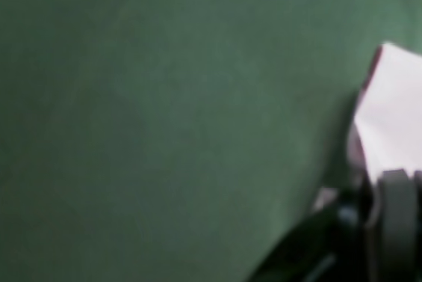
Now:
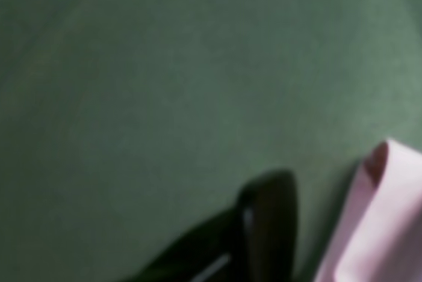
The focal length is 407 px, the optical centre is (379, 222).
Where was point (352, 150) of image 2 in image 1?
[347, 75]
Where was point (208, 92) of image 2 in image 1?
[223, 44]
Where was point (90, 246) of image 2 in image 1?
[143, 170]
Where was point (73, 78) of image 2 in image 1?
[119, 47]
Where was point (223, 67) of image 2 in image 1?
[233, 24]
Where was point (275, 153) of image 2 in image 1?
[283, 85]
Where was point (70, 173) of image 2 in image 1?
[123, 116]
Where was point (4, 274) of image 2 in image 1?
[80, 197]
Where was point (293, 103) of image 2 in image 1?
[293, 44]
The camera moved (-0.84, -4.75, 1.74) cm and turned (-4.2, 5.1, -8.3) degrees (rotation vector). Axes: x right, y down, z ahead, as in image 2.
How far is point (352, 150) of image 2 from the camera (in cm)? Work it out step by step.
Same point in image 1: (347, 75)
Lens distortion: small
Without the rotation = (347, 75) rotated by (4.2, -5.1, 8.3) degrees = (334, 33)
Parallax in y = 33 - 150 = -117 px
Pixels from centre = 33 - 222 = -189 px
Depth = (focal length · move down - pixels from centre · move ahead) / parallax = (407 · (-4.75) - (-189) · 1.74) / (-117) = (-1933.25 - (-328.86)) / (-117) = -1604.39 / (-117) = 13.7 cm
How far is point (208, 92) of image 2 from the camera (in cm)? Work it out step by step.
Same point in image 1: (223, 44)
Lens distortion: small
Without the rotation = (223, 44) rotated by (4.2, -5.1, 8.3) degrees = (205, -26)
Parallax in y = -26 - 92 = -118 px
Pixels from centre = -26 - 222 = -248 px
Depth = (focal length · move down - pixels from centre · move ahead) / parallax = (407 · (-4.75) - (-248) · 1.74) / (-118) = (-1933.25 - (-431.52)) / (-118) = -1501.73 / (-118) = 12.7 cm
